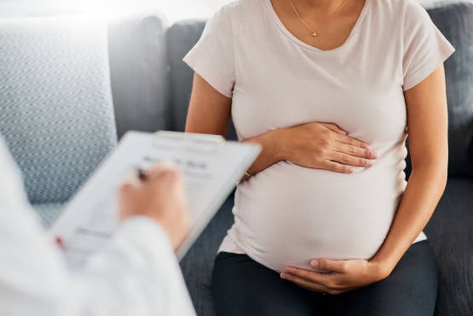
What length does the clipboard have (cm)? Answer in JSON. Answer: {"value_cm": 32}
Across, is the clipboard bigger than 7.7cm? Answer in JSON. Answer: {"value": true}
please estimate depth for the clipboard clip
(in cm) Answer in JSON. Answer: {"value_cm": 123}
Please estimate the real-world length of the clipboard clip, taking its longest visible dimension. (in cm) Answer in JSON. Answer: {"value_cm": 10}
